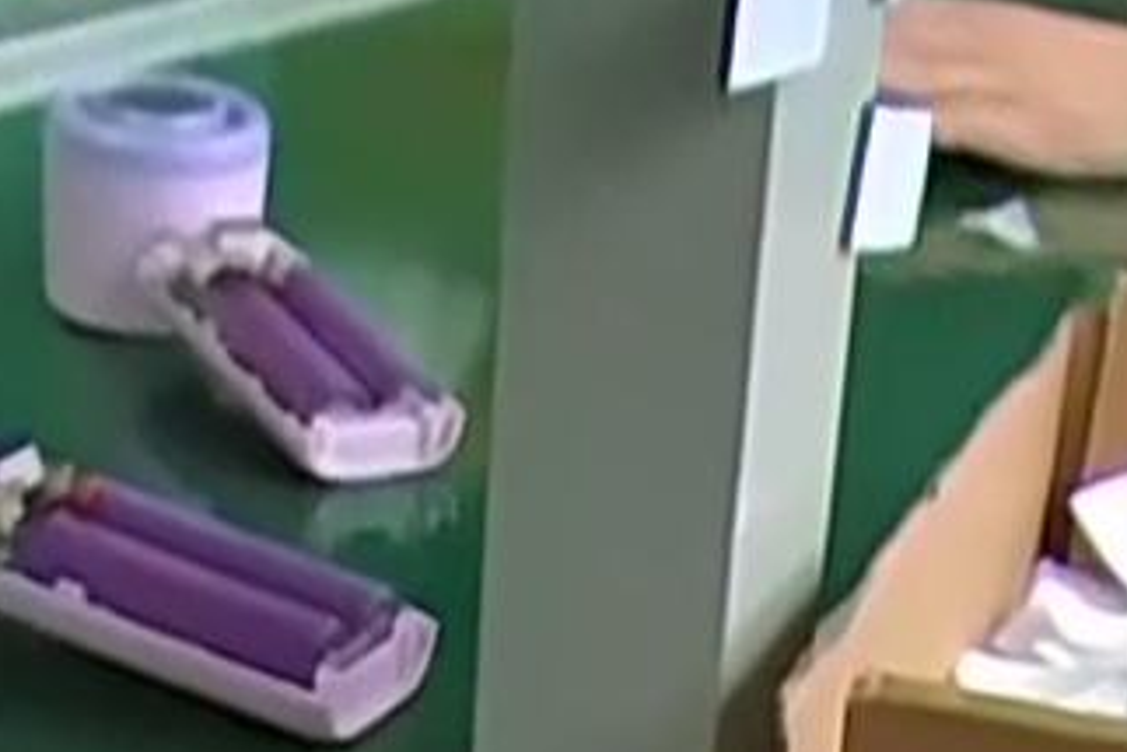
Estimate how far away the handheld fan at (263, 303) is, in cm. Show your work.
Opposite edges: (85, 83), (352, 484)
Physical size ≈ 11.9 cm
Apparent size = √((352 − 85)² + (484 − 83)²) = 482 px
Focal length ≈ 2740 px
Distance = focal length × physical size ÷ apparent size = 2740 × 11.9 ÷ 482 = 67.6 cm
